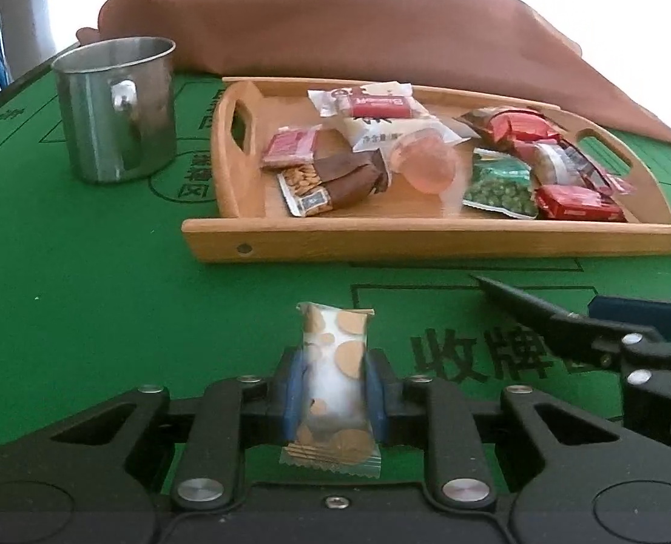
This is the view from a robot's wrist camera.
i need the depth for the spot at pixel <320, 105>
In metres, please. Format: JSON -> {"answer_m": 0.348}
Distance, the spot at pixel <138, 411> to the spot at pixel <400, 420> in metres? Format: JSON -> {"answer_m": 0.057}
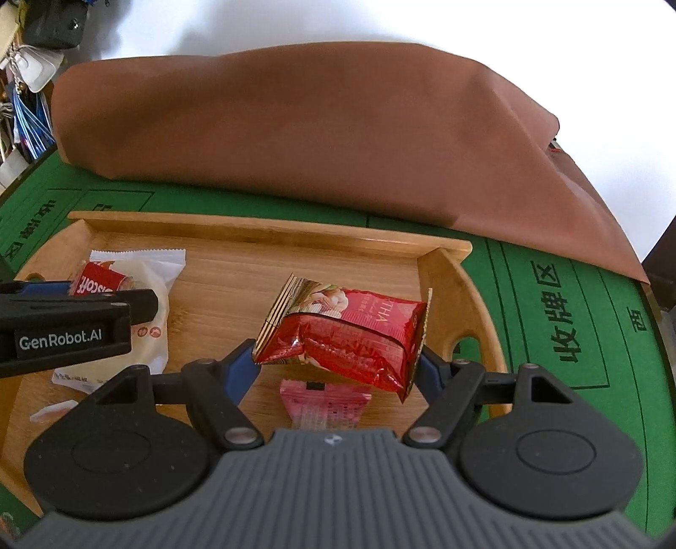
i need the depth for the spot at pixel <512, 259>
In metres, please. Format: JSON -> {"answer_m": 0.265}
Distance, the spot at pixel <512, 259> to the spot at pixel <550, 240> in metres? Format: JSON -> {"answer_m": 0.052}
